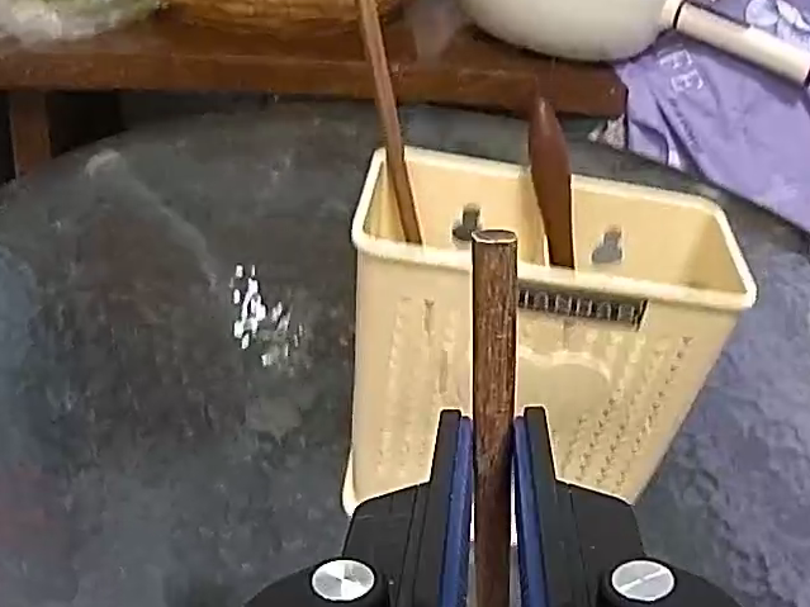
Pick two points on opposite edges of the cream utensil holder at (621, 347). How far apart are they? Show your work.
Real size ~ 13.4 cm
Edges: (357, 325), (731, 332)
Size in the image = sqrt((731 - 357)**2 + (332 - 325)**2) = 374 px
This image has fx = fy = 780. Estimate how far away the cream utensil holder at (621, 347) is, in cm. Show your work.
Depth = focal length * real size / size in the image = 780 * 13.4 / 374 = 27.9 cm
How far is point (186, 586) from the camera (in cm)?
28.6
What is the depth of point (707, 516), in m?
0.371
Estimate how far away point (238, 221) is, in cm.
52.0
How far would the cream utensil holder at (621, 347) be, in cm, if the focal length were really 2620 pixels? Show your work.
Depth = focal length * real size / size in the image = 2620 * 13.4 / 374 = 93.9 cm
